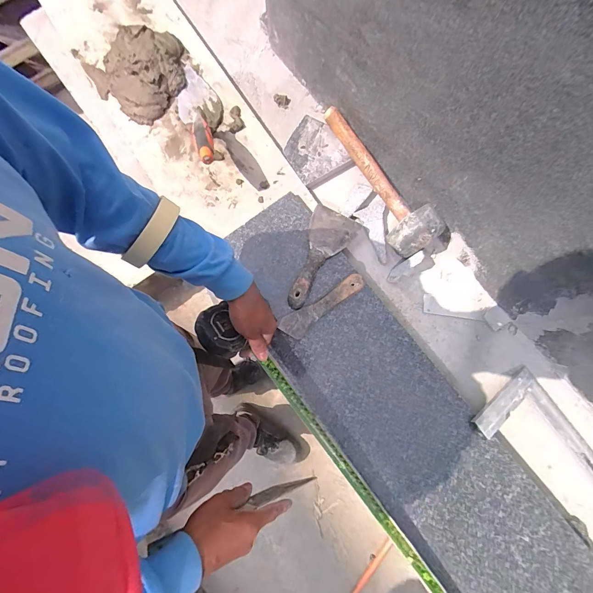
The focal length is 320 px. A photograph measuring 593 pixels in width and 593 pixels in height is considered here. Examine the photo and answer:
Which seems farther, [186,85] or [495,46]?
[186,85]

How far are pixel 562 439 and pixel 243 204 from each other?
72.9cm

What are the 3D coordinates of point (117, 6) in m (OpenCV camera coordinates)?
(-0.410, -0.665, 0.745)

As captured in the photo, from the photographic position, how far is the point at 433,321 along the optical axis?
0.622m

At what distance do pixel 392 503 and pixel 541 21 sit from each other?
64.6 cm

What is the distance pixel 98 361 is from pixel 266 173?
0.524 meters

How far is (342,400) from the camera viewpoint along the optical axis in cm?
55.9

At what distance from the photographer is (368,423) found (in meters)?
0.550

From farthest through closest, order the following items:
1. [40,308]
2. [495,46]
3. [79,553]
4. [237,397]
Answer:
[237,397] > [495,46] > [40,308] > [79,553]

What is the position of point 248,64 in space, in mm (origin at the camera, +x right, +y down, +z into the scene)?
(-107, -519, 726)

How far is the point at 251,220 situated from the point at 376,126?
11.12 inches

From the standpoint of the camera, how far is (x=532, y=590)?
1.671 ft

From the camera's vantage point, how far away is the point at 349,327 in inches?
22.89

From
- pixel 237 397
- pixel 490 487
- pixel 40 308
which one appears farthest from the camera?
pixel 237 397

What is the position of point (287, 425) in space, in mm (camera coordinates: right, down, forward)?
(-35, 503, 1268)

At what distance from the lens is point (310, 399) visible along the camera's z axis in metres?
0.562

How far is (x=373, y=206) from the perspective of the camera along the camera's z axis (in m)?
0.644

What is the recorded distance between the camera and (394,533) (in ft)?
1.657

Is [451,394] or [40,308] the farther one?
[451,394]

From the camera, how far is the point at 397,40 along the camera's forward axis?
44.4 centimetres

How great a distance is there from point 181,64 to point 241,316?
1.988ft

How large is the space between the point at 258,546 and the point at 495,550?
1002mm
